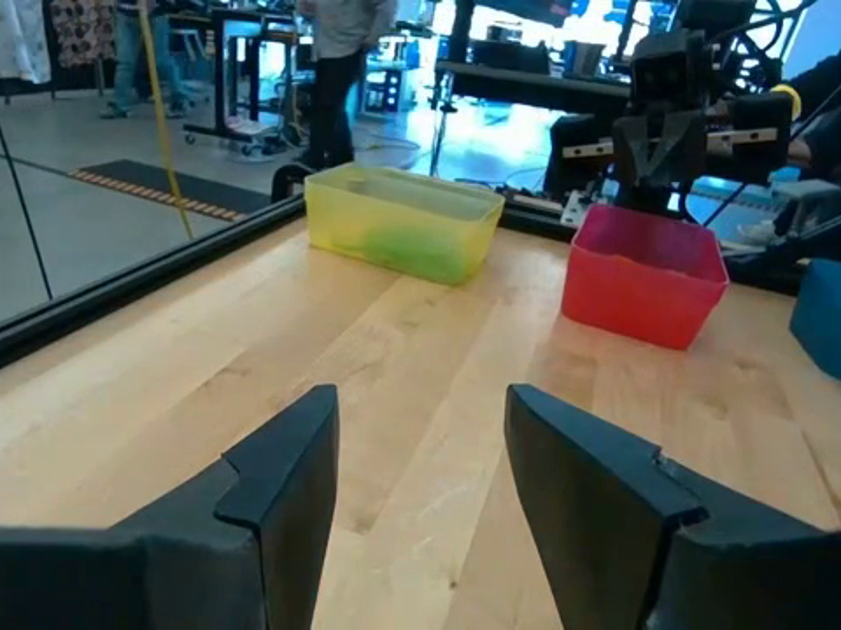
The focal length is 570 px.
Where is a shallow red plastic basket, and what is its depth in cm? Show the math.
Position in the image: (649, 277)
Endpoints: (570, 258), (721, 296)
Apparent span = √((721 − 570)² + (296 − 258)²) = 156 px
True span ≈ 12.1 cm
Depth = focal length × true span ÷ apparent span = 570 × 12.1 ÷ 156 = 44.2 cm
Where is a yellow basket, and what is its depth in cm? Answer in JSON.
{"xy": [410, 221], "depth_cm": 53.4}
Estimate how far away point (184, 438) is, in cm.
30.9
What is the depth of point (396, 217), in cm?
53.9
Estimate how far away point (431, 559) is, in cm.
25.7
